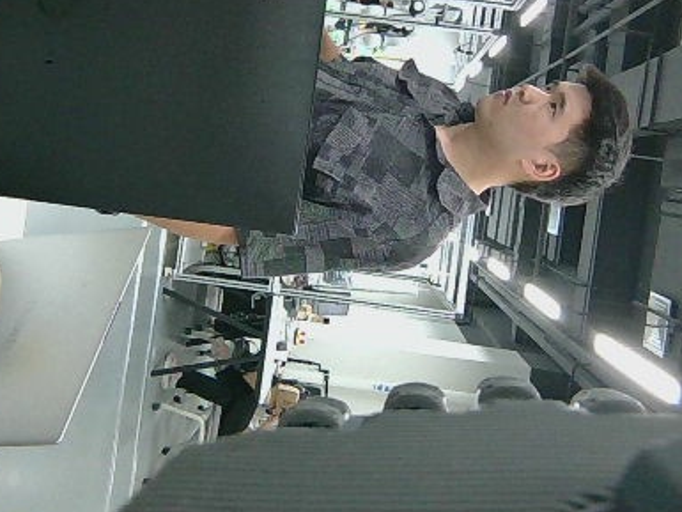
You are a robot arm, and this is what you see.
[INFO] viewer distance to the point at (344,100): 1137 millimetres
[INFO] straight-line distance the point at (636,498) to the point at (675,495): 5 millimetres
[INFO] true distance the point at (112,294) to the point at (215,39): 332 millimetres
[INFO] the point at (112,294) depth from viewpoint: 919 millimetres
